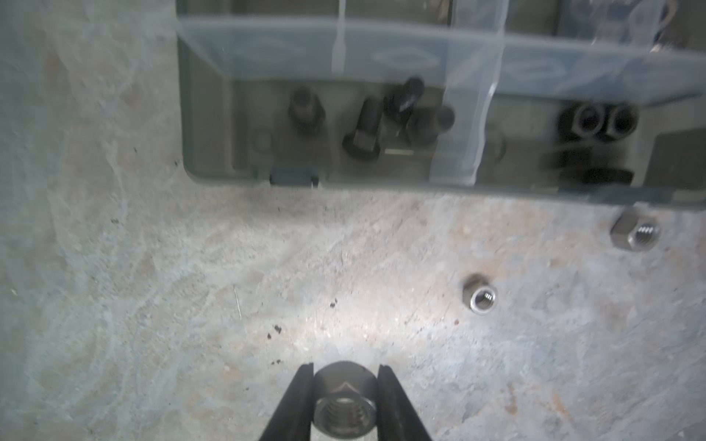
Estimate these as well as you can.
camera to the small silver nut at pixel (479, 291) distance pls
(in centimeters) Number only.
18.9
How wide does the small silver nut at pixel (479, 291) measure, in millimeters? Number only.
28
